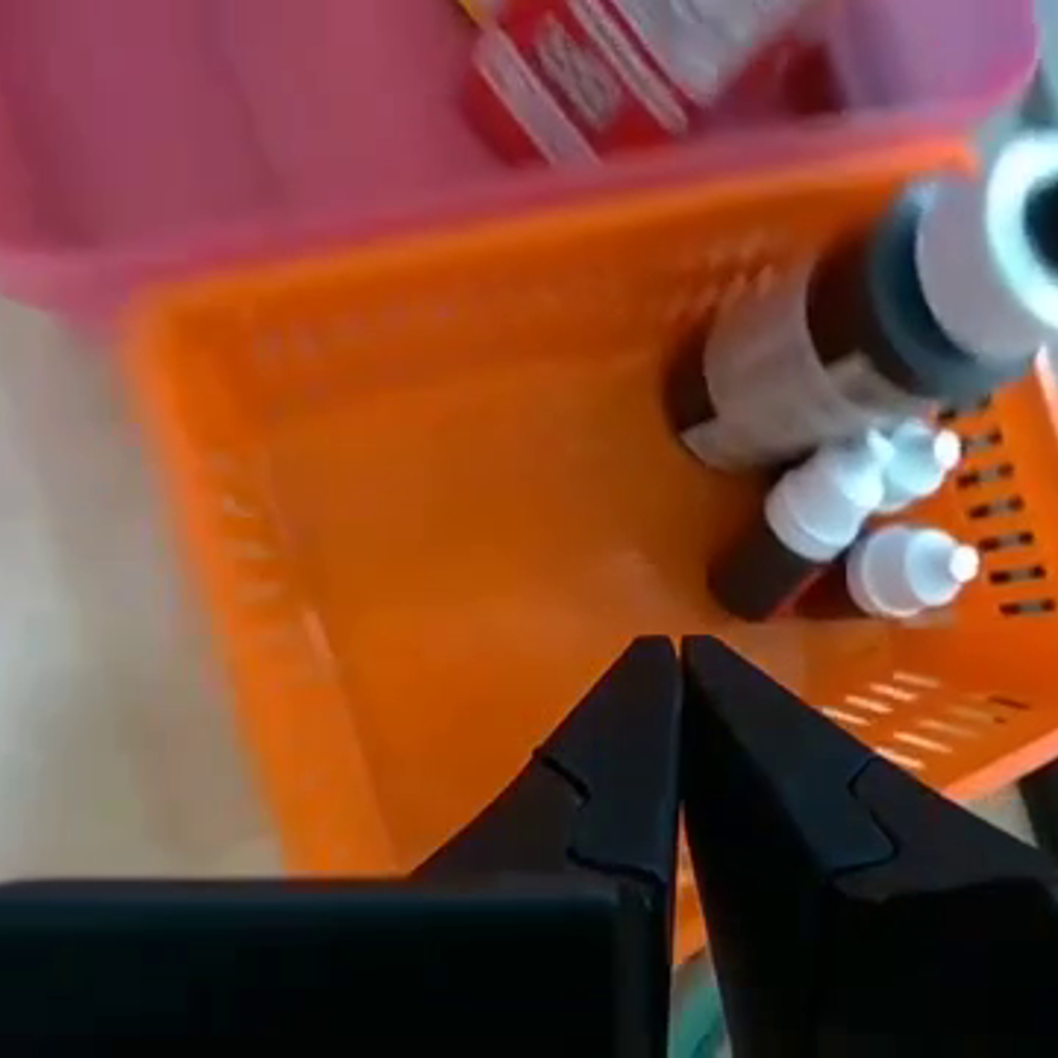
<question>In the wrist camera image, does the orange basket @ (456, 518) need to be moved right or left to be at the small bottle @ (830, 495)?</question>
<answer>right</answer>
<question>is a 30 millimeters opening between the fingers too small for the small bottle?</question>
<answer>Nope</answer>
